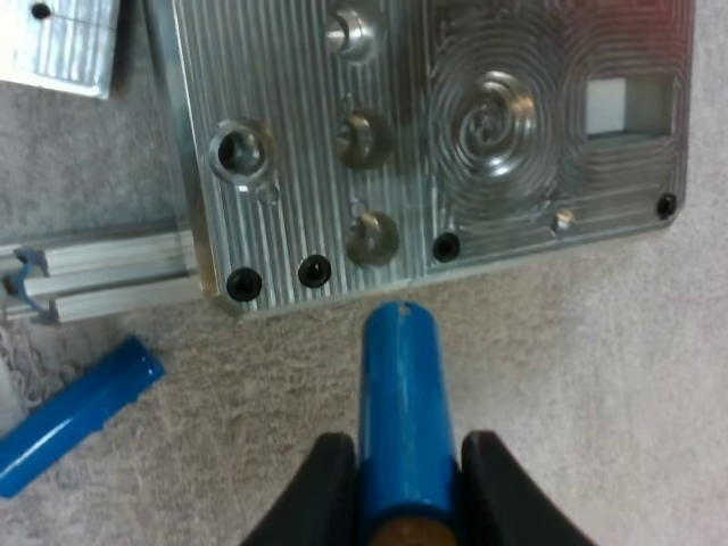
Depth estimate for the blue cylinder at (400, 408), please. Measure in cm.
11.4 centimetres
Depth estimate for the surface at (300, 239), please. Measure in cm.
20.7 centimetres
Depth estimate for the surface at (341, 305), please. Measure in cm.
28.2 centimetres
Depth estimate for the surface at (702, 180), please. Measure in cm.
34.5 centimetres
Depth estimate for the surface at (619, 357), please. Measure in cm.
35.1 centimetres
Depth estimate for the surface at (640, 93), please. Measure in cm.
25.0 centimetres
